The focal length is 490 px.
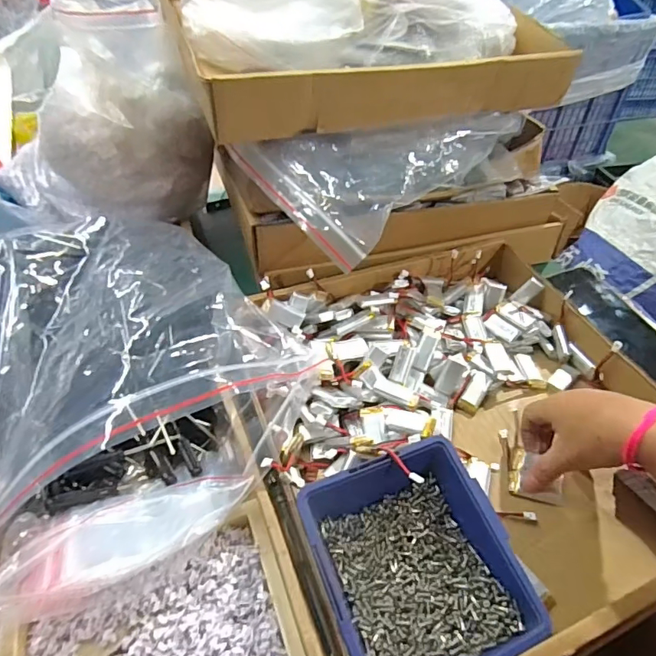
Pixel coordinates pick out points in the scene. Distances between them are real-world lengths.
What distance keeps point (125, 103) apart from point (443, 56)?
0.318 m

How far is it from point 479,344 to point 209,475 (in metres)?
0.282

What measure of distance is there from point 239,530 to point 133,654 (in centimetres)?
9.3

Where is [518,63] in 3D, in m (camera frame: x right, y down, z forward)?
(0.185, -0.256, 0.457)

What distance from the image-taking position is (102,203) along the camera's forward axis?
55.4 cm

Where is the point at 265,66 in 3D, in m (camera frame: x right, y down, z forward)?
(-0.060, -0.259, 0.483)

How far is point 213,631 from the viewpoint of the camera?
1.064 ft

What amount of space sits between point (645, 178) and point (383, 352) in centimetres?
105.8

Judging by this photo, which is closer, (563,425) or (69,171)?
(563,425)

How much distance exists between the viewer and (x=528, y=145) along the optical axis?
54.6 cm

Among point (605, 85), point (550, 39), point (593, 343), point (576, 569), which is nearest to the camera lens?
point (576, 569)

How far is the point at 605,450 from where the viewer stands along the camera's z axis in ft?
1.080

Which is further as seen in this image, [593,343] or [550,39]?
[550,39]

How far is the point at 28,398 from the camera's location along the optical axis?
37.4cm

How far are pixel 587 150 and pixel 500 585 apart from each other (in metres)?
1.645

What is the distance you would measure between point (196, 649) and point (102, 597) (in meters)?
0.072

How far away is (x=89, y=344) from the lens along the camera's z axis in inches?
16.38

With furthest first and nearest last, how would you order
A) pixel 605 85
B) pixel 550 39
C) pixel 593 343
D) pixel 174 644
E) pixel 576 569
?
pixel 605 85 > pixel 550 39 > pixel 593 343 > pixel 576 569 > pixel 174 644

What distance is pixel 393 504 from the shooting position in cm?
37.1

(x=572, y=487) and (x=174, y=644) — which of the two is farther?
(x=572, y=487)

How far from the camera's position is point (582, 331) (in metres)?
0.488

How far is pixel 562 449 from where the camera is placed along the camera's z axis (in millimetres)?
365

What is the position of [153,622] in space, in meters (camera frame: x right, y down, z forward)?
(-0.113, 0.193, 0.334)
